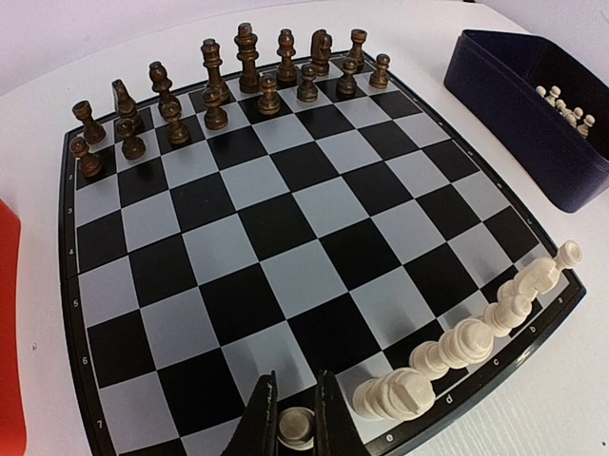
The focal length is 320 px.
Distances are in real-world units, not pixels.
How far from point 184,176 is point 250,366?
0.116 metres

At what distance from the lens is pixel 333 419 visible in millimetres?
67

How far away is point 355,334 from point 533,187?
0.637ft

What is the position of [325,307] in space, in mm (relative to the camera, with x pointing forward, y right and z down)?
(143, 14, 38)

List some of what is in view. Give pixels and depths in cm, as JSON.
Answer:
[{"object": "dark blue tray", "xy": [519, 119], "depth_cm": 20.8}]

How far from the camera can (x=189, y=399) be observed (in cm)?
11.8

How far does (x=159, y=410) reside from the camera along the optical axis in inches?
4.49

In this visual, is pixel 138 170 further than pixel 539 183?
No

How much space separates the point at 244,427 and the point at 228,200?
128 millimetres

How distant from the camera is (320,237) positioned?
0.533 ft

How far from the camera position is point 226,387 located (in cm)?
12.2

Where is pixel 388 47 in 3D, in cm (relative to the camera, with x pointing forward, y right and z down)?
(32.0, 10.5, -19.9)

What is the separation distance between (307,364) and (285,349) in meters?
0.011

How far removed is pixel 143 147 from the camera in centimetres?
19.5

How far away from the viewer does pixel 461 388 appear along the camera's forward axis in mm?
120

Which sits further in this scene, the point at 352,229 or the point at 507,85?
the point at 507,85

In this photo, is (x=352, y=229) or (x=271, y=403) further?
(x=352, y=229)

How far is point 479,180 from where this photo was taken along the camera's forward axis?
0.619ft
